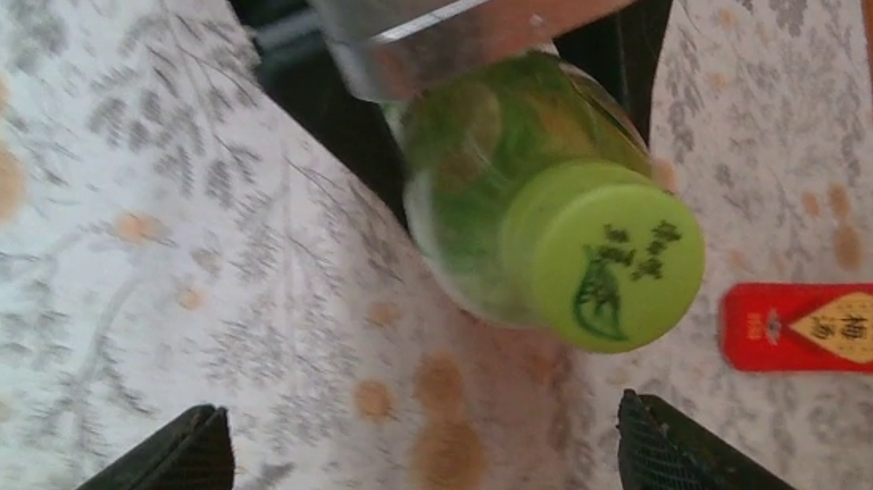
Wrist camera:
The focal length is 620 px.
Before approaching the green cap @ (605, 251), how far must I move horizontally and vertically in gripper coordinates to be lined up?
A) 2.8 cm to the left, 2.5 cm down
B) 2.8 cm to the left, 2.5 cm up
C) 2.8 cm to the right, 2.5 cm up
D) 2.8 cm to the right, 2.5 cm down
C
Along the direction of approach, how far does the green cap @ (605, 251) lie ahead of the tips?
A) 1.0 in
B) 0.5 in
B
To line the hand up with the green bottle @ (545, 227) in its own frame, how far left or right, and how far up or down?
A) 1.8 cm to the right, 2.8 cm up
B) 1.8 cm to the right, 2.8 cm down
A
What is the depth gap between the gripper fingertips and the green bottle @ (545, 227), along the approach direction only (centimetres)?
1.3 cm
